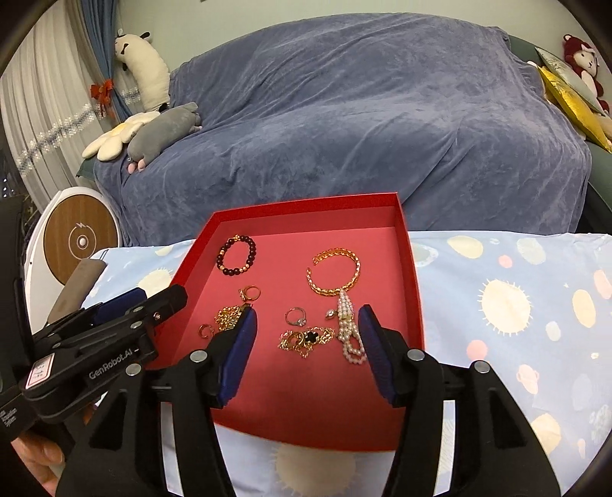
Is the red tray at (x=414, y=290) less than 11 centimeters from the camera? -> No
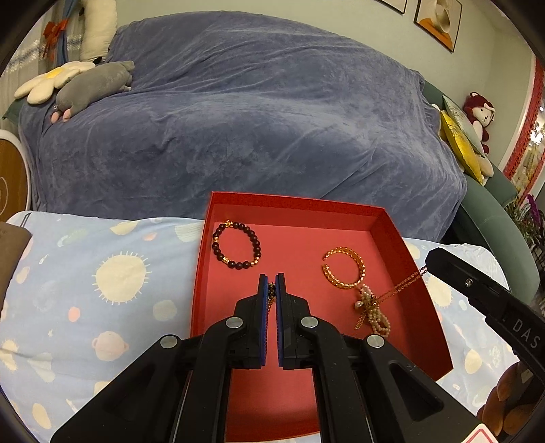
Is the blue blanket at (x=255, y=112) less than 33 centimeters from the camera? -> No
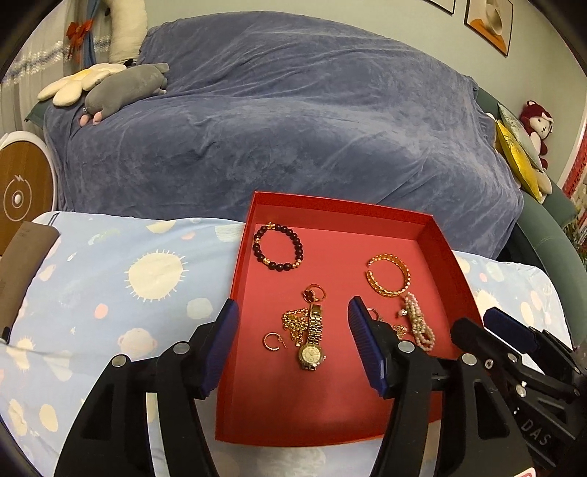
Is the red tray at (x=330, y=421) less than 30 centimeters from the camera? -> Yes
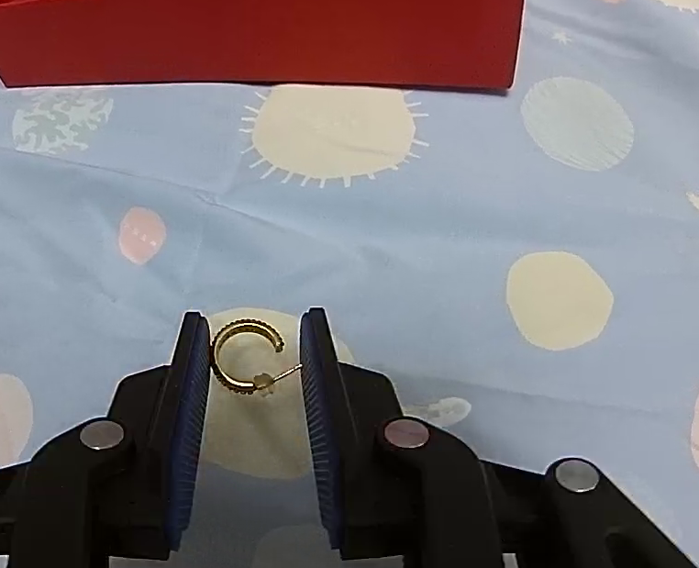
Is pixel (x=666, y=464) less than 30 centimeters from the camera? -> Yes
